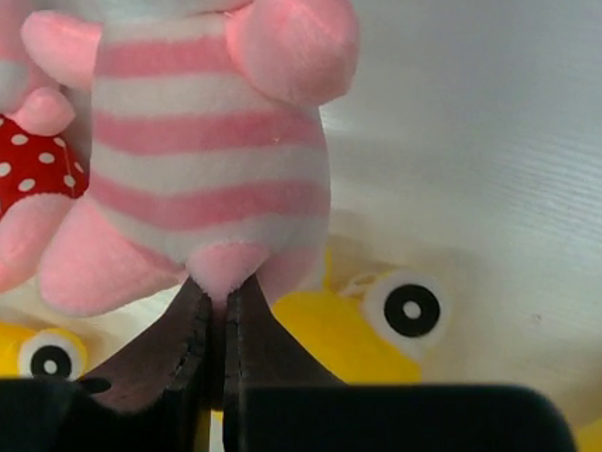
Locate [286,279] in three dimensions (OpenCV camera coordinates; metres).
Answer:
(-0.004, 0.014, 0.148)

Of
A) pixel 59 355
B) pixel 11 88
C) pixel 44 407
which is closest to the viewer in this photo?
pixel 44 407

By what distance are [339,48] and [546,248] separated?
0.198 metres

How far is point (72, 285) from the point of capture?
145 millimetres

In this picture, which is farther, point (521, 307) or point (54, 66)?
point (521, 307)

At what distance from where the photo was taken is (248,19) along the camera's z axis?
122mm

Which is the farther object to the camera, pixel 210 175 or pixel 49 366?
pixel 49 366

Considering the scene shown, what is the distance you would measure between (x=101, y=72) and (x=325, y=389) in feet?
0.408

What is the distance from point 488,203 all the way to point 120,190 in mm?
199

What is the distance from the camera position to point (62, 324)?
1.190ft

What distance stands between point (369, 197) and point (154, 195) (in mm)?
182

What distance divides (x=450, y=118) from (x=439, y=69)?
0.085 ft

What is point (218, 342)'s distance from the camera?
0.092 meters

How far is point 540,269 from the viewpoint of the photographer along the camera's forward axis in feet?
0.903

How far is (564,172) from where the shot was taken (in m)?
0.271

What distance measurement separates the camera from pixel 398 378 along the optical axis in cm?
24.2

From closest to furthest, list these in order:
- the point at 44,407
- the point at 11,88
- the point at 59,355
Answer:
the point at 44,407 → the point at 11,88 → the point at 59,355

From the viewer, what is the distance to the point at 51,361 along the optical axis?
310 millimetres

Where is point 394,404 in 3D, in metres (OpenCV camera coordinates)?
(0.005, 0.011, 0.034)

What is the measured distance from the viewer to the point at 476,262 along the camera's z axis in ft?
0.931

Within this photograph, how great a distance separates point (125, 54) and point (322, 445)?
12.0cm

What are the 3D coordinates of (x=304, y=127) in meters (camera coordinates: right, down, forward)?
(0.001, -0.024, 0.138)

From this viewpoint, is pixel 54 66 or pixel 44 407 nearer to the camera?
pixel 44 407
